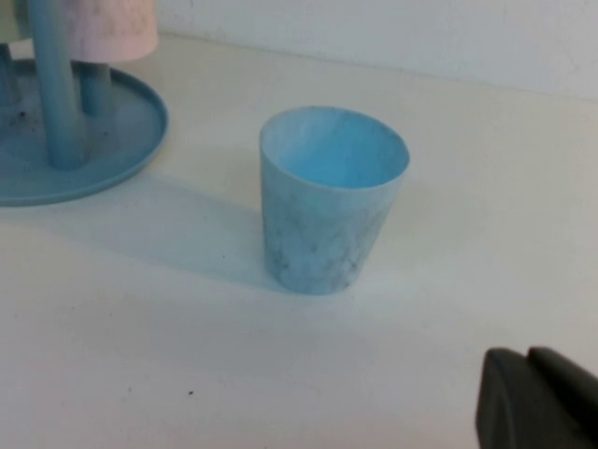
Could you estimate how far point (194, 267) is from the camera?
0.34m

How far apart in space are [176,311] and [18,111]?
225 mm

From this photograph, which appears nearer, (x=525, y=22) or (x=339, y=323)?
(x=339, y=323)

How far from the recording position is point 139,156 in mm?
409

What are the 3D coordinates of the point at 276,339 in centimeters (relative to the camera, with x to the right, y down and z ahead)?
(-1.1, 5.5, 30.6)

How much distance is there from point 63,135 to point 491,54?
401 mm

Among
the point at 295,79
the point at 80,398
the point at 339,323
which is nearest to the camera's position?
the point at 80,398

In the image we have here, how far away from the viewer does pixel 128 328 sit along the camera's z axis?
0.30 metres

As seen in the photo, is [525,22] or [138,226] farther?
[525,22]

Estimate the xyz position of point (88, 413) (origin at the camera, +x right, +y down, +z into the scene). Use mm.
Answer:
(-95, 81, 260)

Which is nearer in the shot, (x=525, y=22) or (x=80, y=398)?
(x=80, y=398)

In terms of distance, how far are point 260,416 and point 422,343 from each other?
10.2cm

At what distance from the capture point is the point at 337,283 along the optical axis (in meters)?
0.33

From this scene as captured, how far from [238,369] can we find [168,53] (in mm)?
353

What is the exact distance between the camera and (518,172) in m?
0.46

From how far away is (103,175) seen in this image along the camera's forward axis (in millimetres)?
387

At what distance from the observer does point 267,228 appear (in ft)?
1.03

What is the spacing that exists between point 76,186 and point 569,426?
34.7 cm

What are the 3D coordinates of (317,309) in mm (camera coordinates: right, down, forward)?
(11, 42, 325)

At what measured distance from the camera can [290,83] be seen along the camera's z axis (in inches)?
20.54

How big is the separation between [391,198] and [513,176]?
0.20 meters

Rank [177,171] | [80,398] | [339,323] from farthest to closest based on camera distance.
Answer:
1. [177,171]
2. [339,323]
3. [80,398]

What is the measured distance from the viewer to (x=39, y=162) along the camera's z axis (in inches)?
15.27
